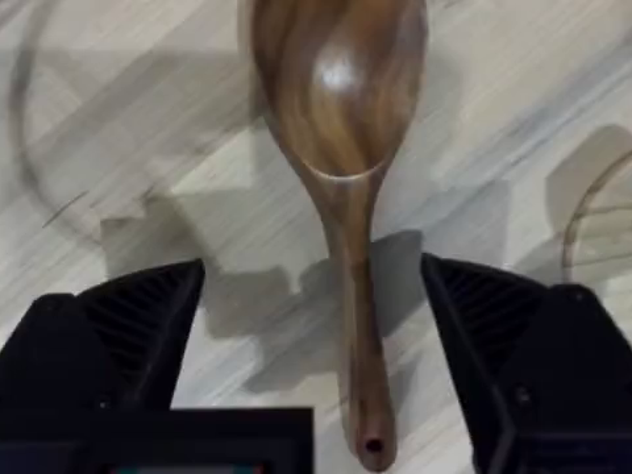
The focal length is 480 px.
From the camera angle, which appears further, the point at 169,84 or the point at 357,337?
the point at 357,337

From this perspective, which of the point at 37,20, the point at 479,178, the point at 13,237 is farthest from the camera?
the point at 479,178

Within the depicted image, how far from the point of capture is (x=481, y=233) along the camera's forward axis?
0.237 meters

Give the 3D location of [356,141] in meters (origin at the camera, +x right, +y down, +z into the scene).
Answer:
(0.016, -0.039, 0.197)

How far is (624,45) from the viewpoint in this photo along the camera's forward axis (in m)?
0.223

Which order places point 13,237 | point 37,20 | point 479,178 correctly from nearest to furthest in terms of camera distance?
point 37,20 → point 13,237 → point 479,178

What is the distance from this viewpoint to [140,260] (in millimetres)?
206

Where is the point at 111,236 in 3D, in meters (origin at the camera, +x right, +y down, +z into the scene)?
(-0.086, 0.000, 0.200)

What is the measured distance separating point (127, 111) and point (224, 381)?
13.1cm

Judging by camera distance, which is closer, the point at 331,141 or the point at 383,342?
the point at 331,141

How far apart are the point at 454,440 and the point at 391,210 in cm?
14.2

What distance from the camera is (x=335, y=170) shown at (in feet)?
0.630

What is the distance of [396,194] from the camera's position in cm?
22.2

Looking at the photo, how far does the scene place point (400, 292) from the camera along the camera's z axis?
0.238 m

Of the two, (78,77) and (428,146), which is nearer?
(78,77)

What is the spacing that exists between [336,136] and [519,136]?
9.1 cm

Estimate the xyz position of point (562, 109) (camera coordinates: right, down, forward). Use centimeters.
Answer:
(11.5, -5.9, 22.6)

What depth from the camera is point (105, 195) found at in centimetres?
19.5

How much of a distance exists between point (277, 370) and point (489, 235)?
0.123 metres

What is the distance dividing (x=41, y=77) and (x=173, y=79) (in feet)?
0.158

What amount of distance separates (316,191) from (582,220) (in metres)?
0.137

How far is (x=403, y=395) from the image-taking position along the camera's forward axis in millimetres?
256

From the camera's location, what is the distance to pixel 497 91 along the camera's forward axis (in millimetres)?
217
